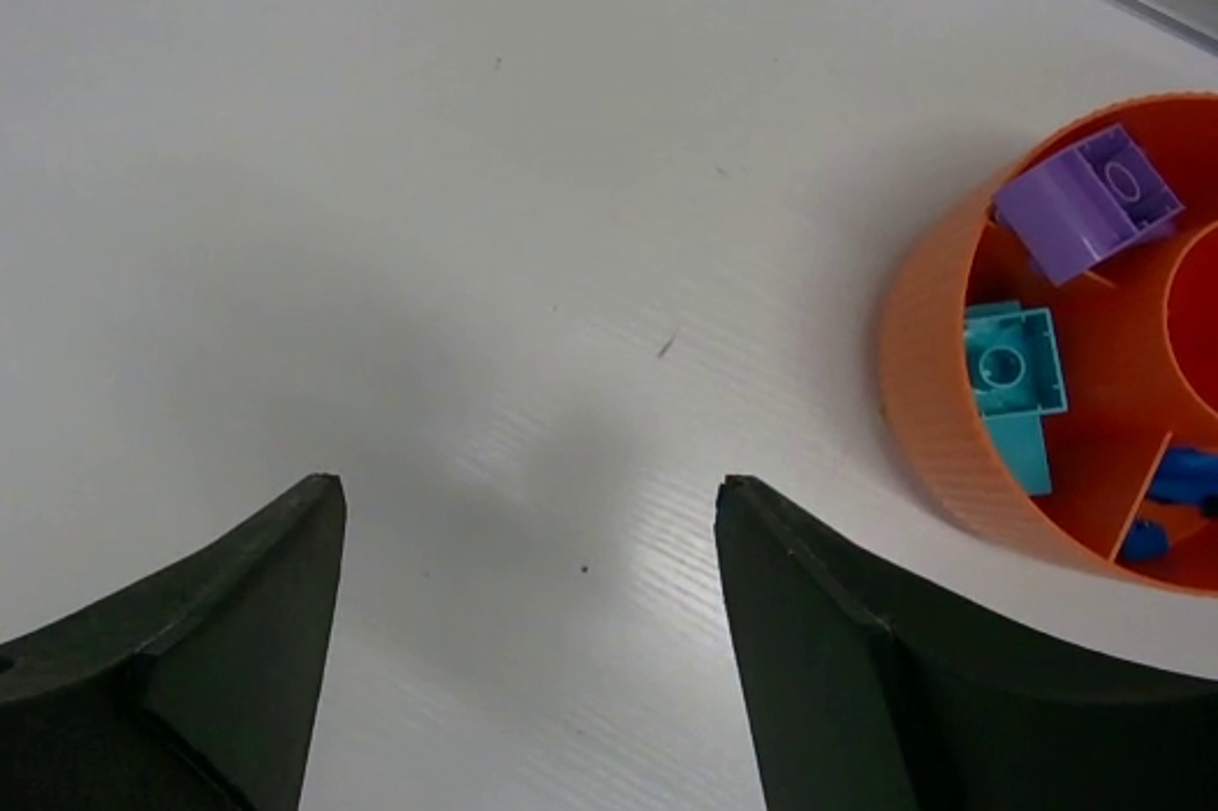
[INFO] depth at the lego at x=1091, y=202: 25 cm
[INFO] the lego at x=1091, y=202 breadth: 3 cm
